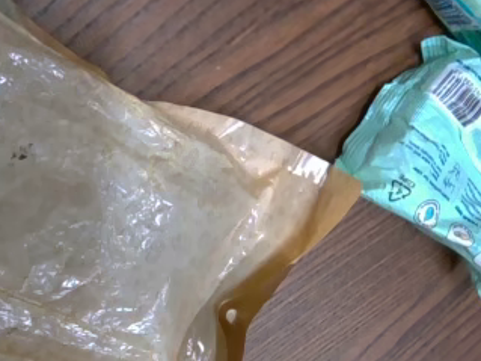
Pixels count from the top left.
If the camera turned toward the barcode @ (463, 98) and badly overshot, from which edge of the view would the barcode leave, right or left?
Left.
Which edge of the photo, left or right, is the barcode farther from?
Left.
